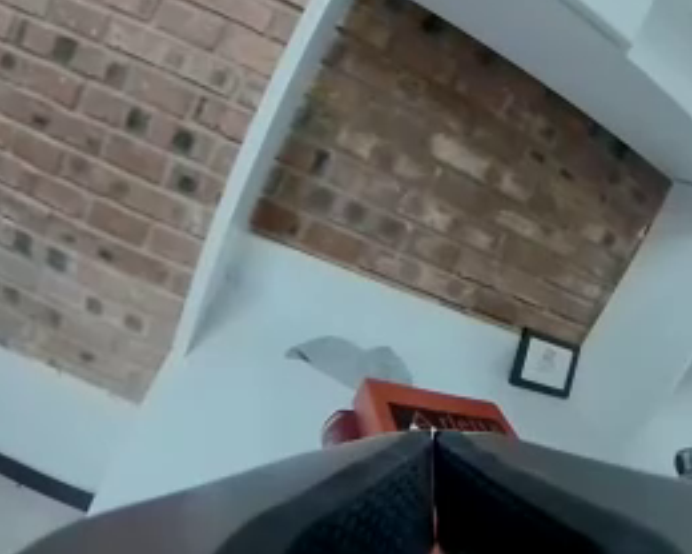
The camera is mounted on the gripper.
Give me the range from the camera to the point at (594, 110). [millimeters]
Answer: The point at (594, 110) sits about 541 millimeters away.
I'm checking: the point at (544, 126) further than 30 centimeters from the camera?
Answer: Yes.
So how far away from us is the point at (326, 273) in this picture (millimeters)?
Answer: Roughly 660 millimeters.
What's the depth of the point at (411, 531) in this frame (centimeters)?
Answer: 9.8 centimeters or so.
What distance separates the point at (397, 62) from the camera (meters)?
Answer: Estimated at 0.602 meters.
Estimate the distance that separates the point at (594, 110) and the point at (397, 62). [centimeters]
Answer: About 34.0 centimeters.
